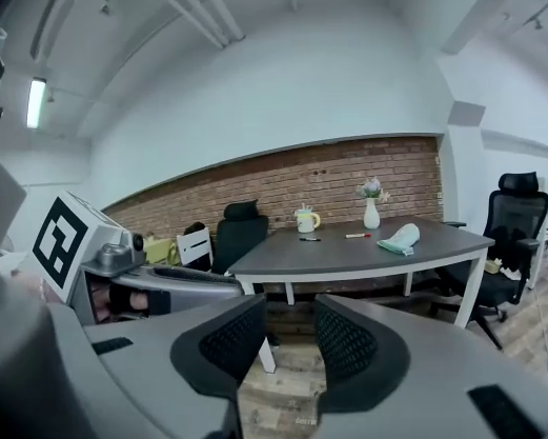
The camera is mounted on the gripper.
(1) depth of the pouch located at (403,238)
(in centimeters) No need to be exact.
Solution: 54
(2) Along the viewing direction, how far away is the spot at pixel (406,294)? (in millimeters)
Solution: 1091
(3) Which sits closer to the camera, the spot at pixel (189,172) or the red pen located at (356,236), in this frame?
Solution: red pen located at (356,236)
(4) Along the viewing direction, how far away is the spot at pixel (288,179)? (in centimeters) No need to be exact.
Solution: 132
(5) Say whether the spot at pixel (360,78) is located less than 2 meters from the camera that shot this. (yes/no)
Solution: yes
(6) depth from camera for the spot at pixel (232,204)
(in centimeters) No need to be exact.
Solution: 134
